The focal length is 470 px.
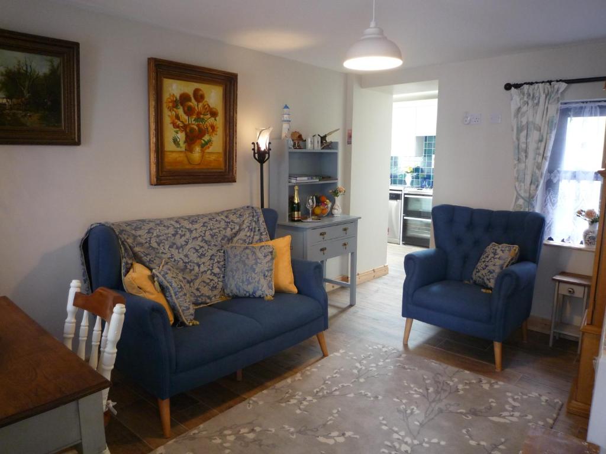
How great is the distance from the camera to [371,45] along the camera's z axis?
2.28 metres

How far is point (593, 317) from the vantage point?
2.57 m

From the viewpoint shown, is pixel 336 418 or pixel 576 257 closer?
pixel 336 418

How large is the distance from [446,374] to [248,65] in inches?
110

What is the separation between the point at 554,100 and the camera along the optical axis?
3.63 m

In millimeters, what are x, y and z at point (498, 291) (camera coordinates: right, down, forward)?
(1280, 420, 3064)

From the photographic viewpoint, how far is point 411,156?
7.42 m

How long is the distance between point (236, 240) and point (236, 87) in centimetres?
122

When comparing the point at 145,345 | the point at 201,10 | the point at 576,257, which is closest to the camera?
the point at 145,345

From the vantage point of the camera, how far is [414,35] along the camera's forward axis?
3312 millimetres

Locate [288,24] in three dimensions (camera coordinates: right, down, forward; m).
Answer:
(-0.10, -1.34, 3.10)

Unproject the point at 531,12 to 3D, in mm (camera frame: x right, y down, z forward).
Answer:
(1361, -1276, 2787)

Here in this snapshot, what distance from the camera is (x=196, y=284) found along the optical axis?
3053mm

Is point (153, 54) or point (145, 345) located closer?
point (145, 345)

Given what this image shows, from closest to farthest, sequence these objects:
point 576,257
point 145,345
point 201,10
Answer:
point 145,345, point 201,10, point 576,257

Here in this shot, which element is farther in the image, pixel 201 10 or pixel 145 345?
pixel 201 10

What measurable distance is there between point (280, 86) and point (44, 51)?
6.52 ft

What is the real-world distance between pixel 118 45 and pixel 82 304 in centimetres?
189

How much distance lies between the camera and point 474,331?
321cm

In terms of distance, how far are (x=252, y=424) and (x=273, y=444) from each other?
0.21 m

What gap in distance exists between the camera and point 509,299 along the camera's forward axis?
10.2ft

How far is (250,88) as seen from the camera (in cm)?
388

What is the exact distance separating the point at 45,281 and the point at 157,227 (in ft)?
2.34
